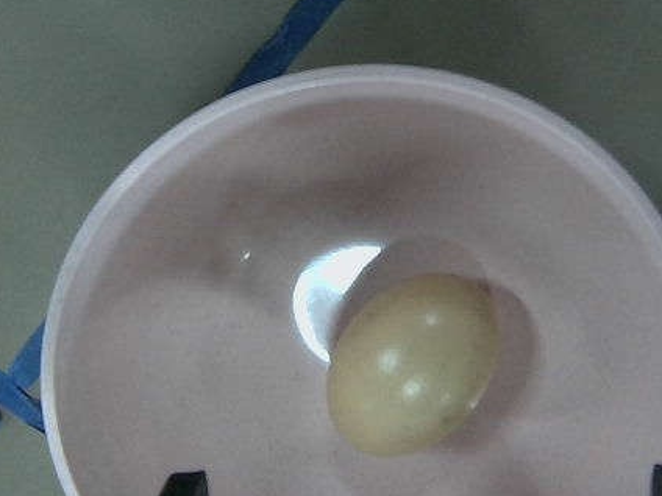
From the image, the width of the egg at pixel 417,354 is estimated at 0.046 meters.
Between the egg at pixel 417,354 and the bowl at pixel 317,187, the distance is 0.055 meters.
